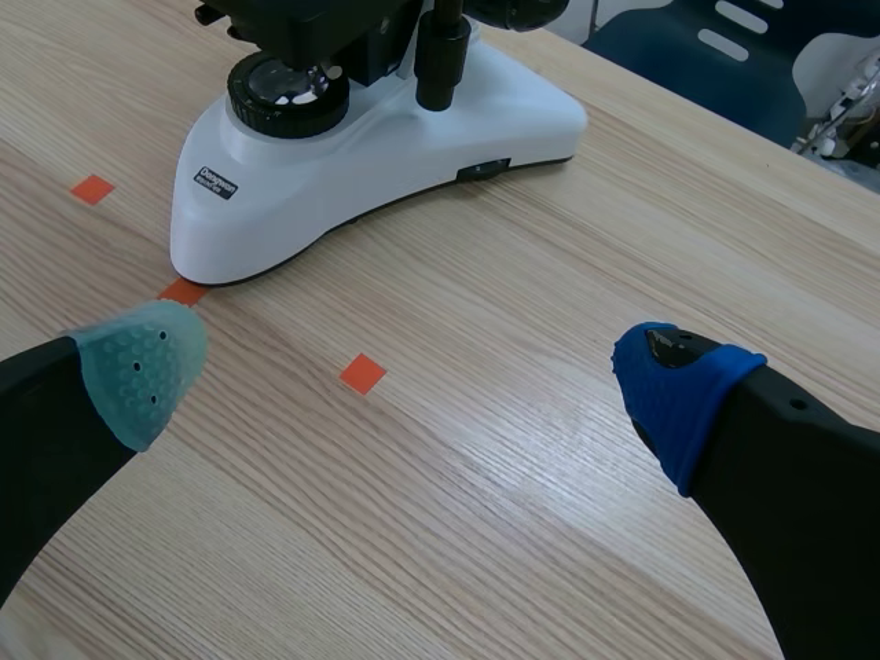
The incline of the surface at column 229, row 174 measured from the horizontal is 20 degrees.
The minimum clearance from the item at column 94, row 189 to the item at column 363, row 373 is 20 cm.
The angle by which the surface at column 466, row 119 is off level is 26 degrees.
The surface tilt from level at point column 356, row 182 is 87 degrees.
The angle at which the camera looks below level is 60 degrees.
